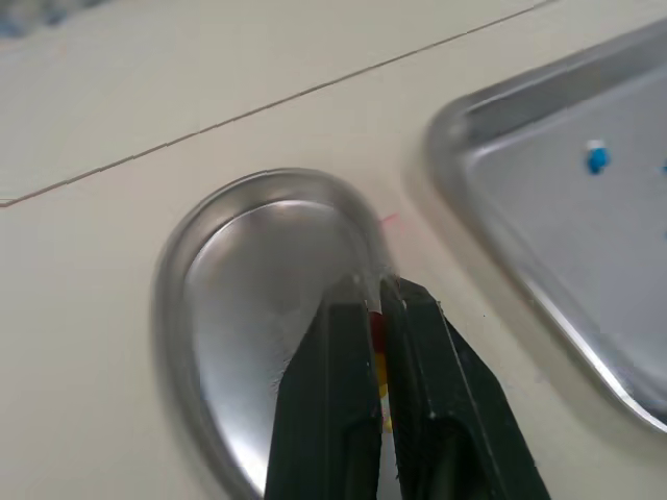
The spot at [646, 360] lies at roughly 6.8 inches from the camera.
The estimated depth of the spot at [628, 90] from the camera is 10.9 inches.
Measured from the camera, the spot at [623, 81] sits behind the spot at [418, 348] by 8.2 inches.
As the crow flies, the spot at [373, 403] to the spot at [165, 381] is 5.8 inches.
